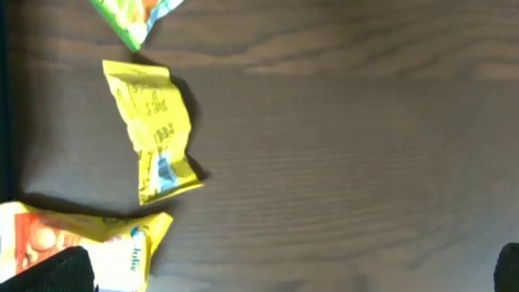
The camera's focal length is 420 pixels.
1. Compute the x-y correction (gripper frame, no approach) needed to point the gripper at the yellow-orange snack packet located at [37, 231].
left: 17.7 centimeters, then down: 11.7 centimeters
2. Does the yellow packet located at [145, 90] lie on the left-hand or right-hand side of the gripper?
left
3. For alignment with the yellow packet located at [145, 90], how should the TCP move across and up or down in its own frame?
left: 11.0 centimeters, then down: 3.6 centimeters
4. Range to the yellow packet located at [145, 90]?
about 31.5 centimeters
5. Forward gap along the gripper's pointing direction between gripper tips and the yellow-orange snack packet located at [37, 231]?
about 15.9 centimeters
